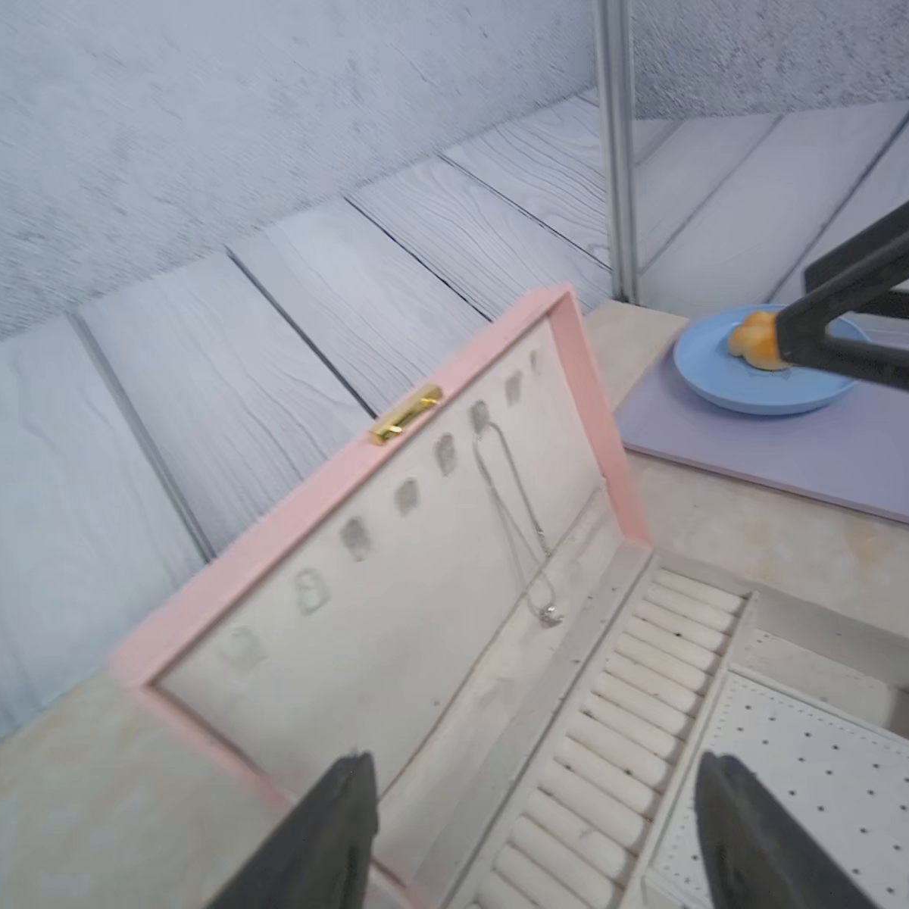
Operator: How far does the camera sit from the pink jewelry box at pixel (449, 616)? I need it in cm.
Robot: 27.8 cm
Operator: Horizontally speaking, is the pink jewelry box right of the tool tip? Yes or no?
Robot: no
